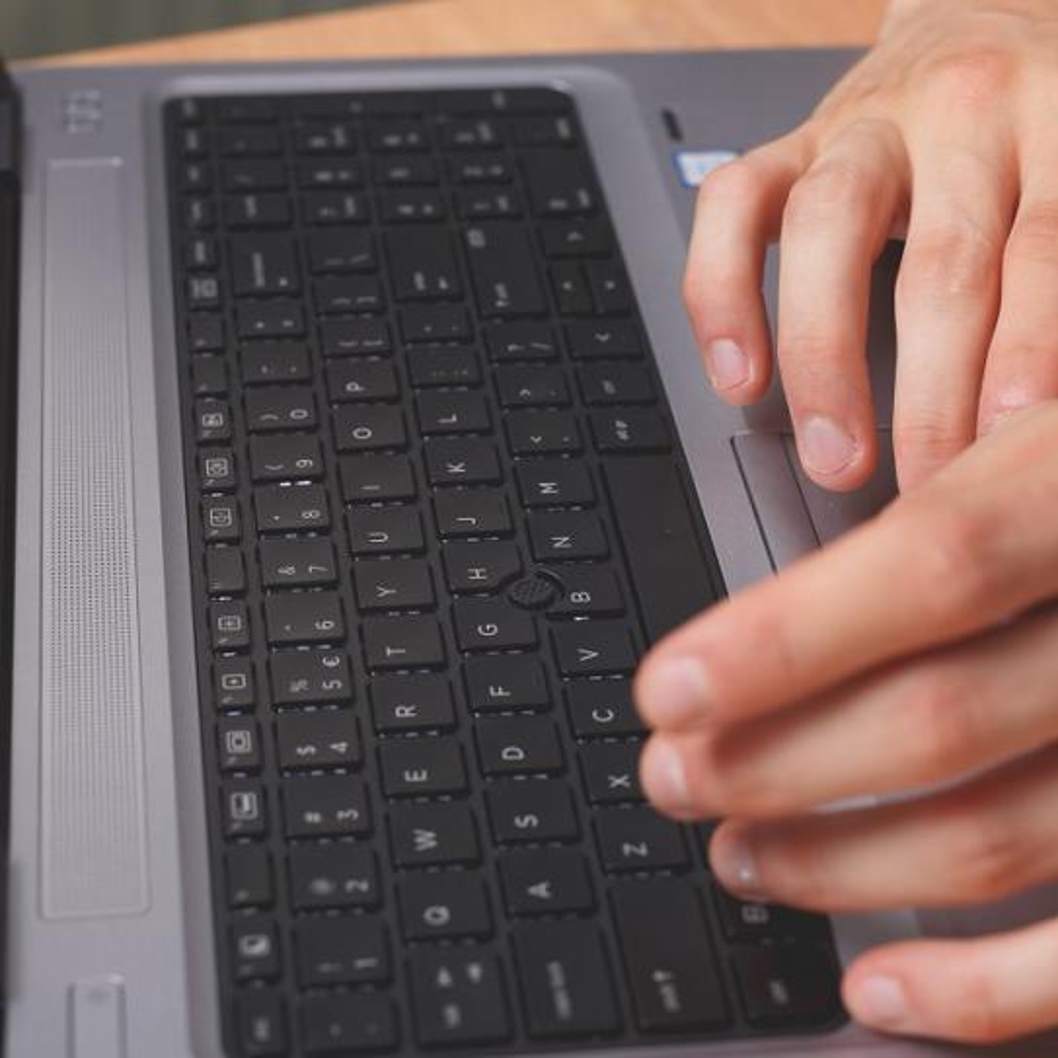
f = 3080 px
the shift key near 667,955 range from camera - 0.529 meters
